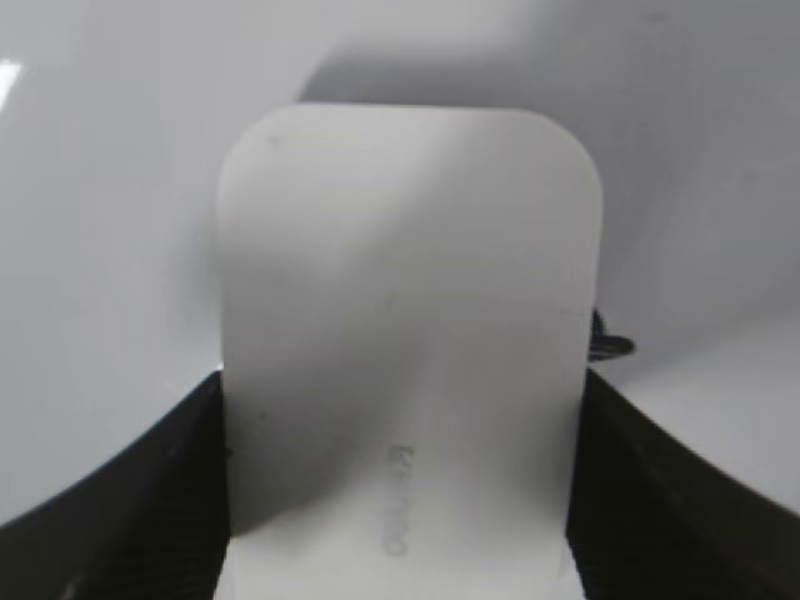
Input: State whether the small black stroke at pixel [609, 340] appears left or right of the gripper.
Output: right
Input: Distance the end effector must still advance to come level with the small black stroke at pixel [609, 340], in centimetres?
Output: 3.5 centimetres
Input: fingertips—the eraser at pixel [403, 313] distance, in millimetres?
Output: 32 millimetres
